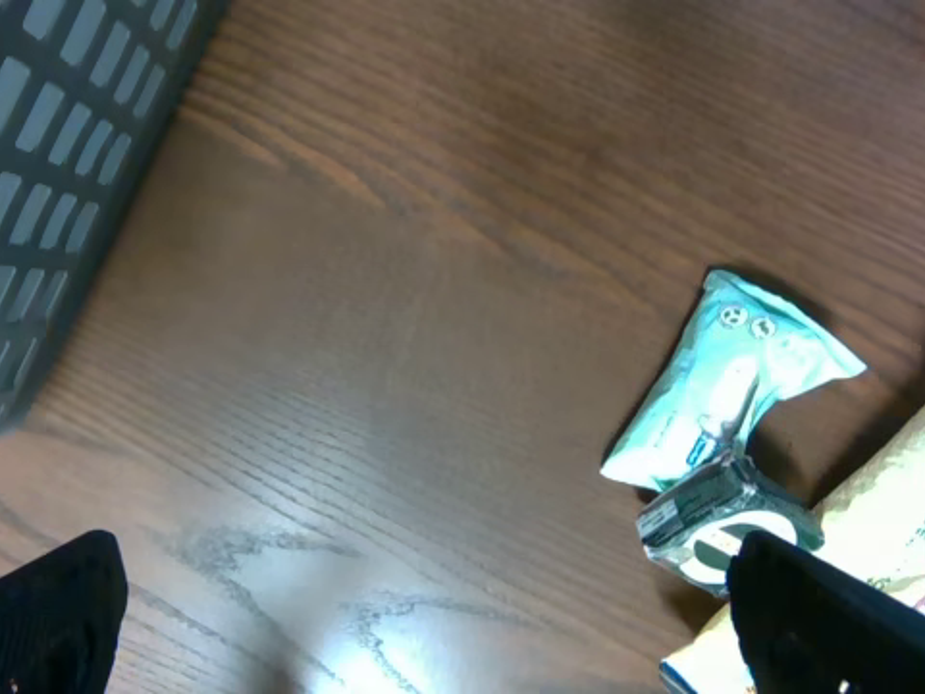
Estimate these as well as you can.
Question: How far forward of the tool tip is the teal packet at 756,355, along the tool axis, in centimeters? A rough figure will do. Write numbers in words.
Answer: twenty-one centimetres

Question: What is the remaining forward travel for the fingers to reach the large orange snack bag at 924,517, in centimeters? A rough figure will do. Write numbers in words.
Answer: sixteen centimetres

Question: How far should you strafe to line up with the teal packet at 756,355, in centimeters? A rough figure will do. Write numbers in words.
Answer: seventeen centimetres to the right

